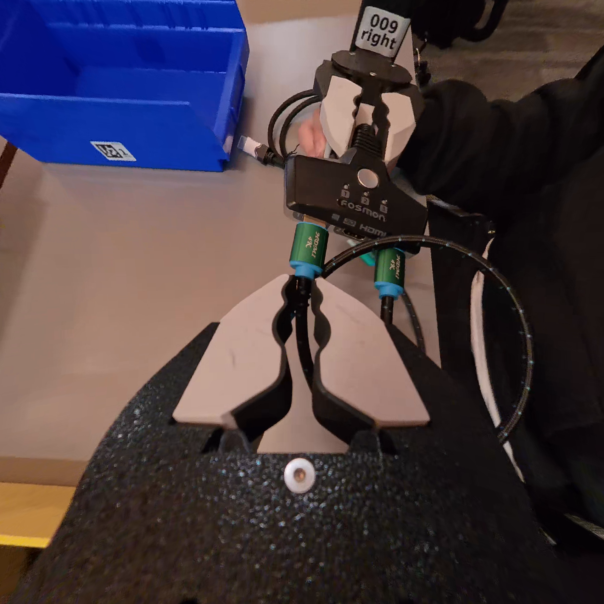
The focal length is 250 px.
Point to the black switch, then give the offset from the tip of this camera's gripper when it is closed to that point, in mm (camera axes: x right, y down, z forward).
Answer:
(354, 193), offset (32, -55, 11)

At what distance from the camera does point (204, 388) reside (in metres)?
0.07

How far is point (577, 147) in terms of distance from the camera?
0.28m

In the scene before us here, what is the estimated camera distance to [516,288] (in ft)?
0.93

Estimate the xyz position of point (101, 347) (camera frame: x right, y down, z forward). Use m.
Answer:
(-0.229, 0.052, 0.290)

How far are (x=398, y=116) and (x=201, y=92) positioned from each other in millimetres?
346

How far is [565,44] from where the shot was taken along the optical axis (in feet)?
4.66

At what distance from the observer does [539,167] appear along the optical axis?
303 mm

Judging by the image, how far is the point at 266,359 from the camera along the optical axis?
0.259 feet

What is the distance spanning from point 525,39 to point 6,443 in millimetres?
2553

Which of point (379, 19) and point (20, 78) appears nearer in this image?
point (379, 19)

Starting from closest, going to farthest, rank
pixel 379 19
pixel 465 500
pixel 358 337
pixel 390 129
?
pixel 465 500, pixel 358 337, pixel 390 129, pixel 379 19

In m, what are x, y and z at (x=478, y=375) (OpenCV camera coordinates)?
(0.217, 0.090, 0.310)

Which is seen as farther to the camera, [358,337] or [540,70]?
[540,70]

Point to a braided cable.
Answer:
[302,330]

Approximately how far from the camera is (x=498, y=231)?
370mm

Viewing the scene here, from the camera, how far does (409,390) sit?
2.75 inches

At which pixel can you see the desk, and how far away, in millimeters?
[131, 261], 318 millimeters

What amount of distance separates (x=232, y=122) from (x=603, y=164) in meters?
0.40

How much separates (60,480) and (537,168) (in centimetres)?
62.6
